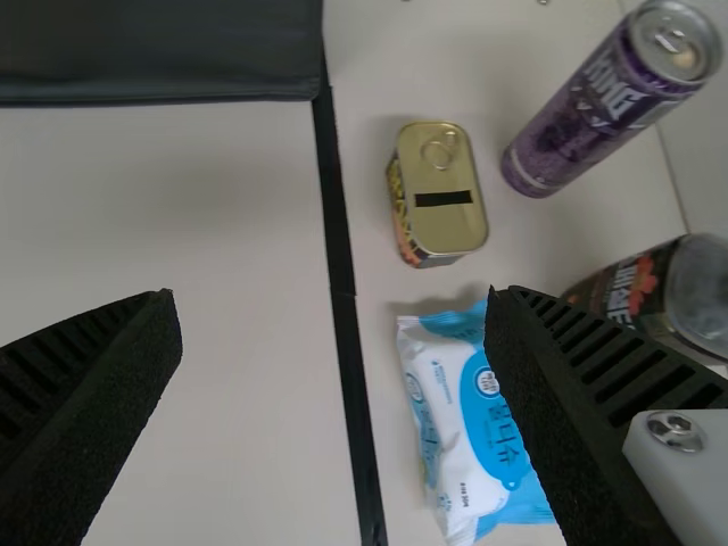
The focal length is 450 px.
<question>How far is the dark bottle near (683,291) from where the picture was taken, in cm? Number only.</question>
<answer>23.6</answer>
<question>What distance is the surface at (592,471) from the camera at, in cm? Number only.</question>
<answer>6.3</answer>
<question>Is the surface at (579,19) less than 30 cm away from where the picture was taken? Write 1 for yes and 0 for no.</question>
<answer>0</answer>
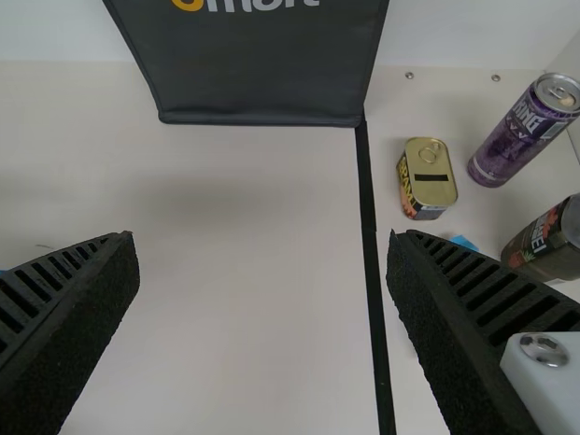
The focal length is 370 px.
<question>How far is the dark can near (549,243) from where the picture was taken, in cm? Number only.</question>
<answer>36.6</answer>
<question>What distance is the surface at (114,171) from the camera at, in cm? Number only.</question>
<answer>50.6</answer>
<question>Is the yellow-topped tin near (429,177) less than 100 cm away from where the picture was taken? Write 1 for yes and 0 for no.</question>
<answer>1</answer>
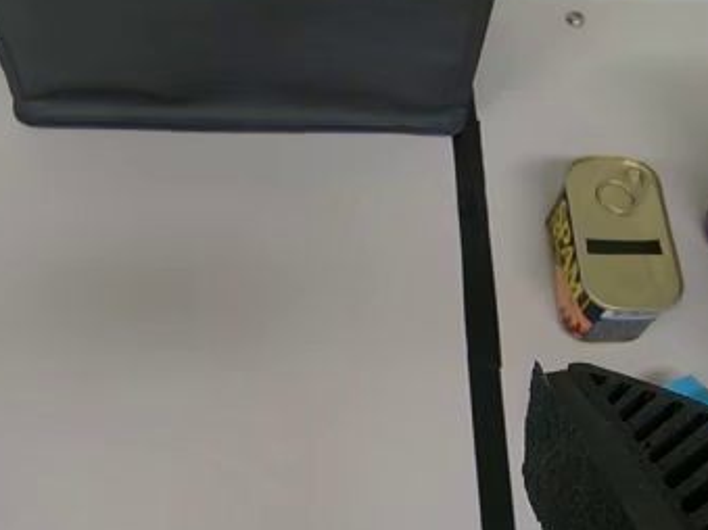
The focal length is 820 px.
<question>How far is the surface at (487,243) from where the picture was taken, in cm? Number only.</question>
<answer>51.9</answer>
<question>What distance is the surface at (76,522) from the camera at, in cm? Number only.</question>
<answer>41.5</answer>
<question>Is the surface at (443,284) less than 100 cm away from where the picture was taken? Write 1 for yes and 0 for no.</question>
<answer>1</answer>
